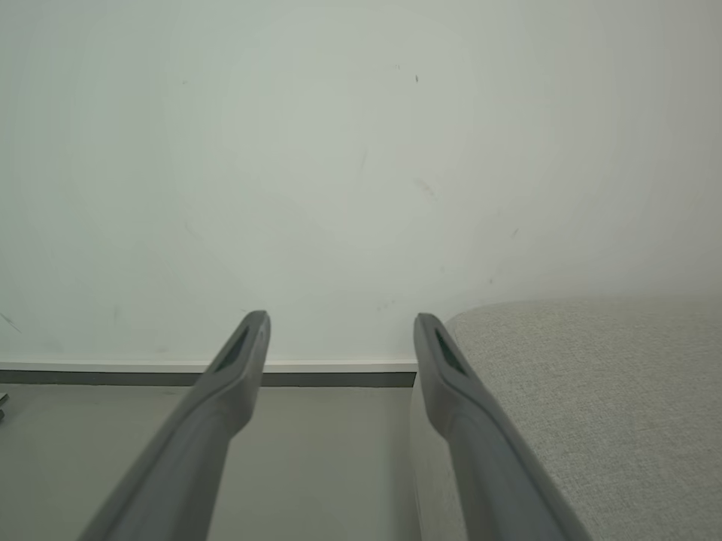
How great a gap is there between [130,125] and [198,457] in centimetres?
68.4

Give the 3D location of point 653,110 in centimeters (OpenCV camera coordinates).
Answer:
(43.7, -24.0, 56.7)

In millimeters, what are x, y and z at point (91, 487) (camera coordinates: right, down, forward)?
(-462, 370, 569)

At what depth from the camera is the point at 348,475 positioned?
59.7 cm

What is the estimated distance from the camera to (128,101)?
22.73 inches

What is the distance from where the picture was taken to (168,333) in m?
0.75

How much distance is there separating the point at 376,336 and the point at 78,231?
23.62 inches

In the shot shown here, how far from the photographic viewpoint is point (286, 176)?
62.0 centimetres

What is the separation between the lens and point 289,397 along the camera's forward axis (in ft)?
2.52

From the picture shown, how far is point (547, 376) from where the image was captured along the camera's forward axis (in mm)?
315

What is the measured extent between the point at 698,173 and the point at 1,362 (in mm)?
1435

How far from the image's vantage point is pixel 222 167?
0.62 meters

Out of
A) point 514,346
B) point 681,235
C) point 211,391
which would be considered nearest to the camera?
point 211,391

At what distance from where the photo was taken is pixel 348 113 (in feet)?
1.91

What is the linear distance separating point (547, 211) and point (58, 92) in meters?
0.82

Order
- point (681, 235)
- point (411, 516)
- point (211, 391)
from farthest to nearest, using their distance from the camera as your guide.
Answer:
point (681, 235)
point (411, 516)
point (211, 391)

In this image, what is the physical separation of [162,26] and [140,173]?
0.738 ft

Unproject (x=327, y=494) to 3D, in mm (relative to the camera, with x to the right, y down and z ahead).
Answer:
(-54, 362, 564)

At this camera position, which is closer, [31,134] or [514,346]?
[514,346]

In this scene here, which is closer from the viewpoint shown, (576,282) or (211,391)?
(211,391)

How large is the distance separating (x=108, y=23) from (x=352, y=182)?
0.43 metres

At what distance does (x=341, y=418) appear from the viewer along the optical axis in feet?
2.34

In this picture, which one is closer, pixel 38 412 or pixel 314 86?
pixel 314 86
